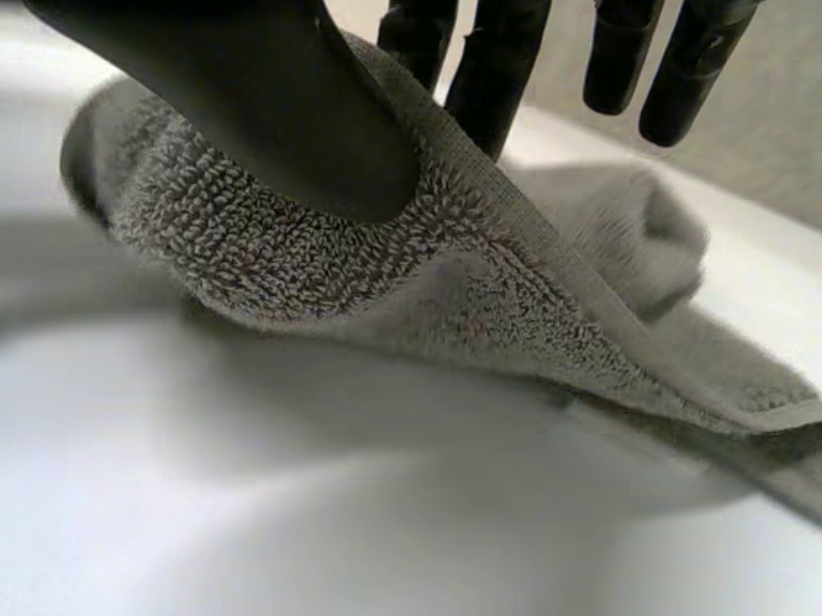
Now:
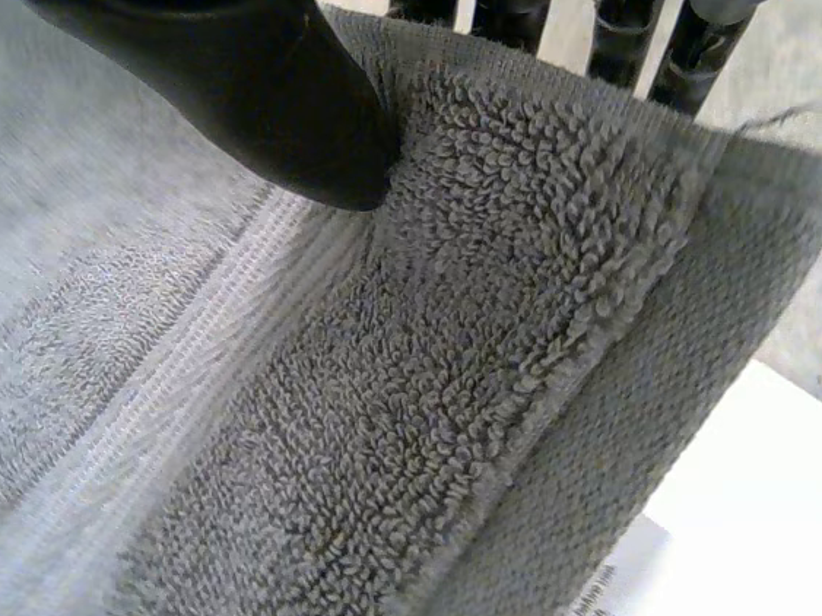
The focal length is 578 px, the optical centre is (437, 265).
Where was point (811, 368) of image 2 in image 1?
out of view
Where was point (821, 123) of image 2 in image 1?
out of view
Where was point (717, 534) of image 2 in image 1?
out of view
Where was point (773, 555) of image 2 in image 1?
out of view
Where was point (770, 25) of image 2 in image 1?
out of view
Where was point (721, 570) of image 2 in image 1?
out of view
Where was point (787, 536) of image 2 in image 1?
out of view
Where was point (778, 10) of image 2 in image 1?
out of view
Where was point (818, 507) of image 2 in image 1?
out of view
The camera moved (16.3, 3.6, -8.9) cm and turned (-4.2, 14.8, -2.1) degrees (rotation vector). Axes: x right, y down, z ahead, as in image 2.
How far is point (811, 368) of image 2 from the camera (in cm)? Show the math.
Same point in image 1: out of view, so can't triangulate
Estimated depth ≈ 53.8 cm
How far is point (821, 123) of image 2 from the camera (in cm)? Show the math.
Same point in image 1: out of view, so can't triangulate
Estimated depth ≈ 50.9 cm
